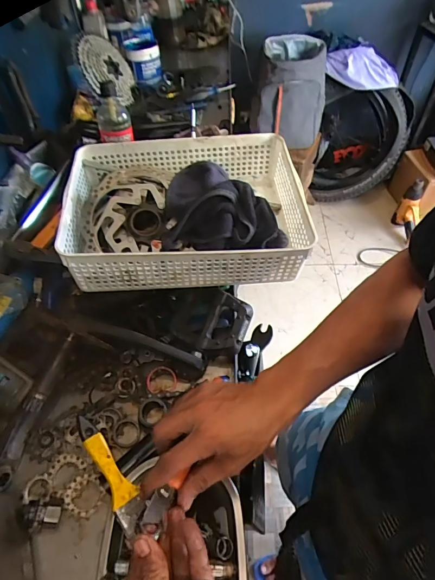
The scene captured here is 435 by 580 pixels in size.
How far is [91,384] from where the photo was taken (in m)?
0.547

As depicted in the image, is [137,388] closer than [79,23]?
Yes

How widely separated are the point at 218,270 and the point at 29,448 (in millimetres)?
345

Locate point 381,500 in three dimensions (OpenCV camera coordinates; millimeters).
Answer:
(123, 159, 276)

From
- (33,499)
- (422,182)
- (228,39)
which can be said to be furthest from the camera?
(422,182)

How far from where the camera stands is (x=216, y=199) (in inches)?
19.04

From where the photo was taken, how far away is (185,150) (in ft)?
1.944

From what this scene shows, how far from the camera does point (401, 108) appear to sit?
168.5 cm

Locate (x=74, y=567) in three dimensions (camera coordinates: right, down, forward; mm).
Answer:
(-161, 312, 413)

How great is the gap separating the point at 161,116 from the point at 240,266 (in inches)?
24.99

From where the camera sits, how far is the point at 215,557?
15.73 inches

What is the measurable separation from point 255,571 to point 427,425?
108.2 centimetres

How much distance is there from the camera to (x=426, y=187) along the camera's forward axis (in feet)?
5.600

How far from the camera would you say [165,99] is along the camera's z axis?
996mm

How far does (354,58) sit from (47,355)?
168.0 centimetres

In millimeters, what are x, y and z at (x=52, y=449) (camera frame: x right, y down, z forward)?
(-219, 211, 486)

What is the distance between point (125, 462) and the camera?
0.458 metres

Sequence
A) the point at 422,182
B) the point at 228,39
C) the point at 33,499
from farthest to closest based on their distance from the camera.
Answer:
the point at 422,182
the point at 228,39
the point at 33,499

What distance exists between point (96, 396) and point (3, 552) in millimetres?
199

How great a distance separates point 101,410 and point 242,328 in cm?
22.8

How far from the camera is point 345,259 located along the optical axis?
68.77 inches
